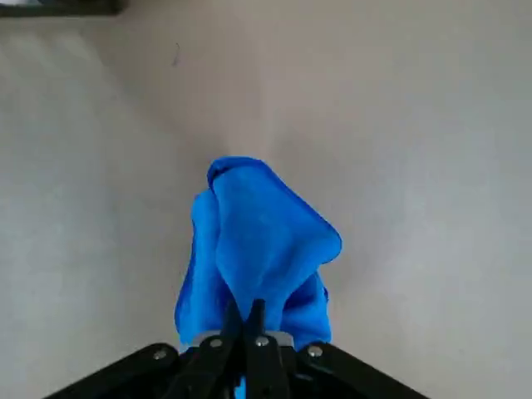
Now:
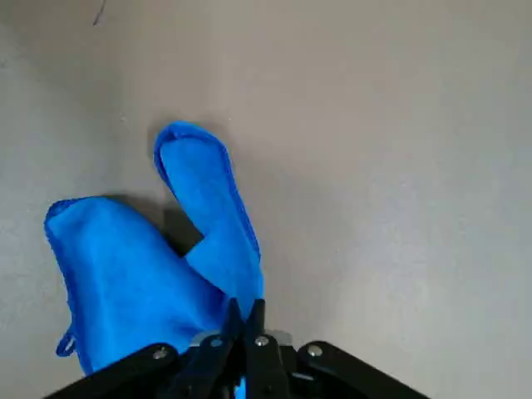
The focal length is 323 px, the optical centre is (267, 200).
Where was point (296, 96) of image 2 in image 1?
[319, 99]
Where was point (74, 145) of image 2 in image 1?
[165, 154]
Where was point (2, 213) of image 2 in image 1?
[119, 208]
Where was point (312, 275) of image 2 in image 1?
[345, 228]
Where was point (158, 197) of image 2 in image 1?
hidden
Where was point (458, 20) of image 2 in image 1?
[432, 30]
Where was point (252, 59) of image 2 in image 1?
[285, 77]
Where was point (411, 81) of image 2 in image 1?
[402, 78]
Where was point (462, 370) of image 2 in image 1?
[462, 286]
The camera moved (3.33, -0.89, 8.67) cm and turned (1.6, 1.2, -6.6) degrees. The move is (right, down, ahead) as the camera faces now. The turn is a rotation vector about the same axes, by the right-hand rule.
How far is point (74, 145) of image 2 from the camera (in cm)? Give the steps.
Match in image 1: (165, 154)
Lens distortion: small
Corrected for the turn = (165, 154) rotated by (-1.6, -1.2, 6.6) degrees = (163, 151)
Disparity in x = 163 − 74 = 89 px
Pixels from centre = 163 − 267 = -104 px
Depth = (focal length × move right − pixels from centre × move ahead) ÷ disparity = (323 × 3.33 − (-104) × 8.67) ÷ 89 = (1075.59 − (-901.68)) ÷ 89 = 1977.27 ÷ 89 = 22.2 cm
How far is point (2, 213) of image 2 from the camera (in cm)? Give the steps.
Match in image 1: (119, 208)
Lens distortion: small
Corrected for the turn = (119, 208) rotated by (-1.6, -1.2, 6.6) degrees = (110, 199)
Disparity in x = 110 − 2 = 108 px
Pixels from centre = 110 − 267 = -157 px
Depth = (focal length × move right − pixels from centre × move ahead) ÷ disparity = (323 × 3.33 − (-157) × 8.67) ÷ 108 = (1075.59 − (-1361.19)) ÷ 108 = 2436.78 ÷ 108 = 22.6 cm
